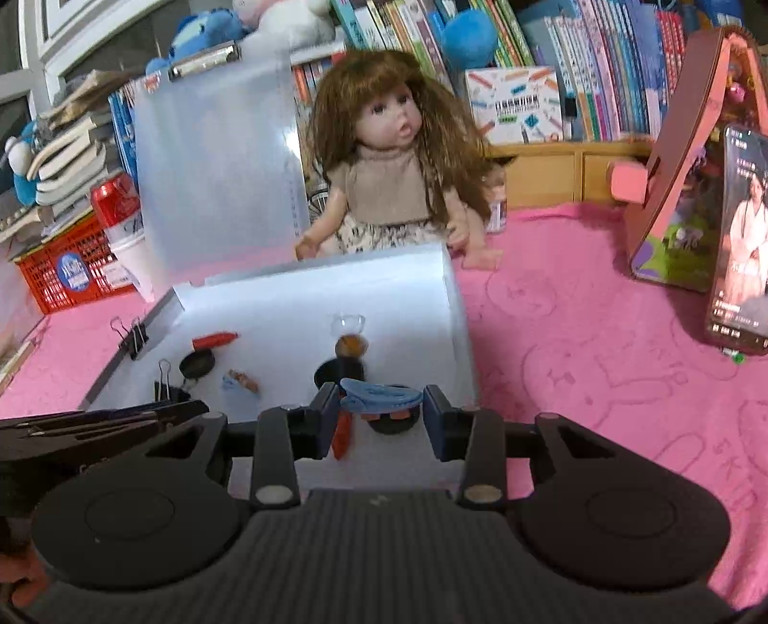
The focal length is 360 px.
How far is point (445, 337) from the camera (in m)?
0.259
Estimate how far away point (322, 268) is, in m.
0.332
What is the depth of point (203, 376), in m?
0.267
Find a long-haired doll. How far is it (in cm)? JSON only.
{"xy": [396, 146], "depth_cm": 31.5}
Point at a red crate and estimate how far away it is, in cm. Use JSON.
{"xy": [73, 258], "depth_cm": 44.9}
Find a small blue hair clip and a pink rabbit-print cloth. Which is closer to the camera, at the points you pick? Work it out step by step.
Small blue hair clip: at (364, 397), depth ≈ 14.6 cm
Pink rabbit-print cloth: at (574, 339), depth ≈ 23.4 cm
Comparison: 14.6 < 23.4
Closer: small blue hair clip
